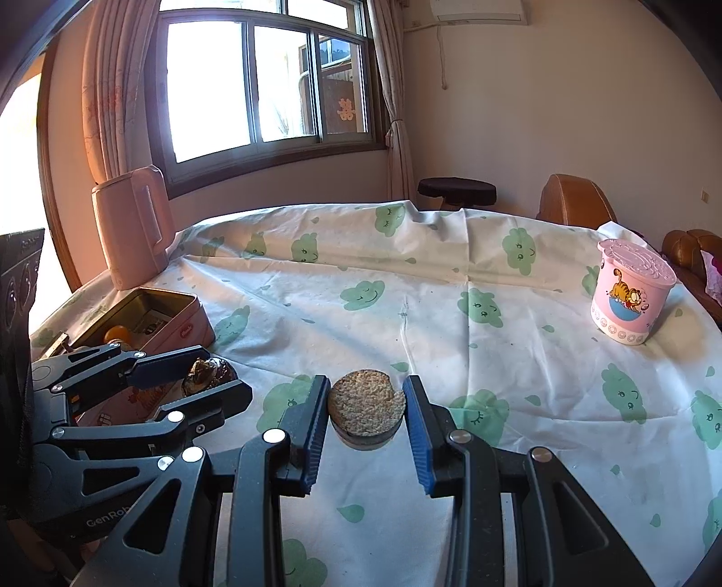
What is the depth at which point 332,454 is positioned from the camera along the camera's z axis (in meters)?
0.150

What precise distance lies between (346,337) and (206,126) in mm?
1443

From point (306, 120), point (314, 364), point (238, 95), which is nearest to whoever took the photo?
point (314, 364)

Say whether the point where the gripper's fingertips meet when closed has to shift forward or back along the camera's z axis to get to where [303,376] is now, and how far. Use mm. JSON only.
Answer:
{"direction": "forward", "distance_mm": 76}

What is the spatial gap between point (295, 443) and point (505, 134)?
8.035 feet

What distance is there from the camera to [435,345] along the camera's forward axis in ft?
0.717

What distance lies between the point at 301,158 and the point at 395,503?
5.619ft

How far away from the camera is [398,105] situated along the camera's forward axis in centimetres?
177.3

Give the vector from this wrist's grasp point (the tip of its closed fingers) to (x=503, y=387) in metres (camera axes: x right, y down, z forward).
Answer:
(0.098, 0.018, 0.045)

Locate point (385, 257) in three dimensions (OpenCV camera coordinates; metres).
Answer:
(0.026, -0.067, 0.339)

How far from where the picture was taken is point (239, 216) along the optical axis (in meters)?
0.435

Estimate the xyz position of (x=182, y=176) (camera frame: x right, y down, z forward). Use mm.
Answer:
(-837, -622, 965)

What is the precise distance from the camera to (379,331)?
0.793 ft

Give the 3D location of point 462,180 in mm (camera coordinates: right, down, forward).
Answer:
(781, -1039, 1932)

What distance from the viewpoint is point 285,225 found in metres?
0.396

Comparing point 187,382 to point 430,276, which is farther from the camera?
point 430,276

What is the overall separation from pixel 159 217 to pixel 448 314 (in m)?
0.484

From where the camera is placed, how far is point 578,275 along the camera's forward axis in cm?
27.0

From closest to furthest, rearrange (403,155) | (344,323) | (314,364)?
(314,364) → (344,323) → (403,155)

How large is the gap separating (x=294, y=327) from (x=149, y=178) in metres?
0.397

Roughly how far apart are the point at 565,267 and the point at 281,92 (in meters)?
1.783

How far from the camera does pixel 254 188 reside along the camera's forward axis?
1.274 meters

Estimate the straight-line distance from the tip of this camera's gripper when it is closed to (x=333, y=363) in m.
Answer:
0.089

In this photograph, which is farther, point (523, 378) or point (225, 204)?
point (225, 204)

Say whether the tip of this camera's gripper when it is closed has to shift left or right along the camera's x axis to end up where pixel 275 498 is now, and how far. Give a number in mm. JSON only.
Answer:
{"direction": "left", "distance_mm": 24}

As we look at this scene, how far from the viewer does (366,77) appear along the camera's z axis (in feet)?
5.334

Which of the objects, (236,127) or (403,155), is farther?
(403,155)
